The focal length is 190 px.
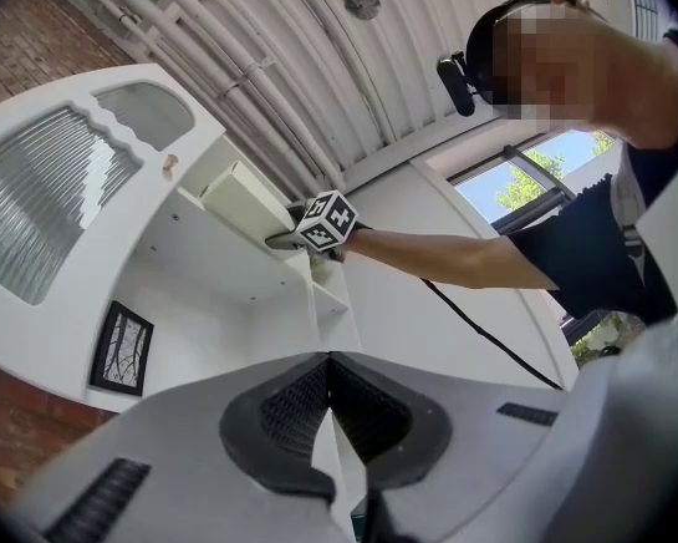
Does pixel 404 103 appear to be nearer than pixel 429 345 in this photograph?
No

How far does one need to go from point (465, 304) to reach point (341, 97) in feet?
5.643

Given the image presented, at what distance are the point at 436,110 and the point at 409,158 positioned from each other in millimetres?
594

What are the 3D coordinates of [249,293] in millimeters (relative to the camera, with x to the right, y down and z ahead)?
(-272, 70, 538)

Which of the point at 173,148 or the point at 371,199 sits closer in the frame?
the point at 173,148

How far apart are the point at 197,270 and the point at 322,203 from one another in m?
0.374

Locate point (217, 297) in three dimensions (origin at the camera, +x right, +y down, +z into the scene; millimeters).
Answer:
(-361, 82, 497)

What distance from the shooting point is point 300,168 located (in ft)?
3.907

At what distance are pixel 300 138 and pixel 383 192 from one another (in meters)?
0.802

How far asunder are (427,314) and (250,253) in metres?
0.903

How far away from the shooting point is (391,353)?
94.6 centimetres

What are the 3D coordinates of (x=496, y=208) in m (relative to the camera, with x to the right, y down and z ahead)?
(1.400, -0.523, 1.333)

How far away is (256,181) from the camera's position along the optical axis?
331 millimetres

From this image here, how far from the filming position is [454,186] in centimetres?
158.1

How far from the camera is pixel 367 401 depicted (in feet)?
0.256

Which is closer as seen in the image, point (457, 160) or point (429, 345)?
point (429, 345)

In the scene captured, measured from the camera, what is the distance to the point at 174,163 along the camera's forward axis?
21.6cm

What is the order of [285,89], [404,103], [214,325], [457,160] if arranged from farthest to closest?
[457,160], [404,103], [285,89], [214,325]

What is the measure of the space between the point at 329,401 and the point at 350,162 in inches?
76.42

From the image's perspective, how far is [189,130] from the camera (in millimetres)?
291

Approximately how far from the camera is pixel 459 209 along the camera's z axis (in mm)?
1108

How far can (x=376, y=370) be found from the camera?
0.086 meters

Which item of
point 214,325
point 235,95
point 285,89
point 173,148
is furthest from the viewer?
point 285,89
